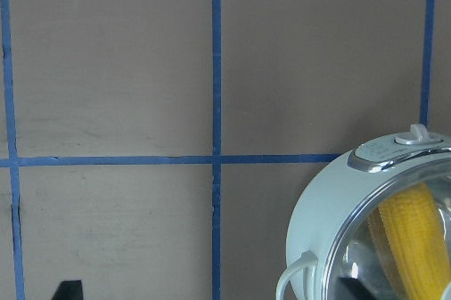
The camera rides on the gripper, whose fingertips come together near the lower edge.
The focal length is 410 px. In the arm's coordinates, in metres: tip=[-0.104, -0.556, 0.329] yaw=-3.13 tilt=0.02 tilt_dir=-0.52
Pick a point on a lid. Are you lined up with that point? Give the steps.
Lid: at (396, 243)
Spot straight below the gripper: (189, 162)
Offset right in the image ≈ 0.207 m
Offset up in the image ≈ -0.073 m
Image right, in the arm's axes = (cos(yaw), sin(yaw)) = (cos(-3.13), sin(-3.13)) = (-1.000, -0.012)
Image up, in the arm's axes = (-sin(yaw), cos(yaw)) = (0.012, -1.000)
Move = offset right × image right + offset up × image up = 0.207 × (-1.000, -0.012) + (-0.073) × (0.012, -1.000) = (-0.208, 0.071) m
New position = tip + move = (-0.104, -0.556) + (-0.208, 0.071) = (-0.312, -0.485) m
Length of the move = √((-0.208)² + 0.071²) = 0.220 m
Lined up (within 0.02 m)? 0.220 ≥ 0.02, so no
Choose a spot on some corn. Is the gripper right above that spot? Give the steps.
Corn: at (409, 214)
Spot straight below the gripper: (189, 162)
Offset right in the image ≈ 0.210 m
Offset up in the image ≈ -0.039 m
Image right, in the arm's axes = (cos(yaw), sin(yaw)) = (cos(-3.13), sin(-3.13)) = (-1.000, -0.012)
Image up, in the arm's axes = (-sin(yaw), cos(yaw)) = (0.012, -1.000)
Move = offset right × image right + offset up × image up = 0.210 × (-1.000, -0.012) + (-0.039) × (0.012, -1.000) = (-0.210, 0.036) m
New position = tip + move = (-0.104, -0.556) + (-0.210, 0.036) = (-0.314, -0.520) m
Length of the move = √((-0.210)² + 0.036²) = 0.213 m
Lined up (within 0.02 m)? 0.213 ≥ 0.02, so no
